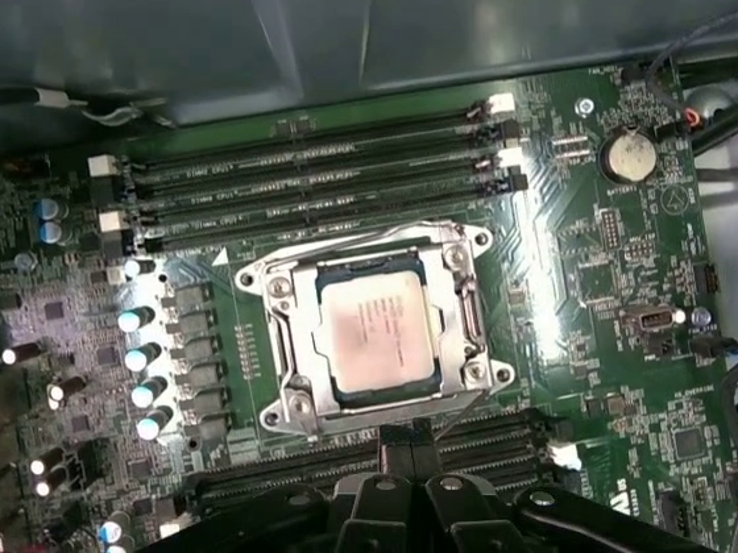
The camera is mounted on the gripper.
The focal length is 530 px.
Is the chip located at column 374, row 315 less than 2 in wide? yes
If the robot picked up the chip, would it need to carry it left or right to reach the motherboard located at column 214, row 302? left
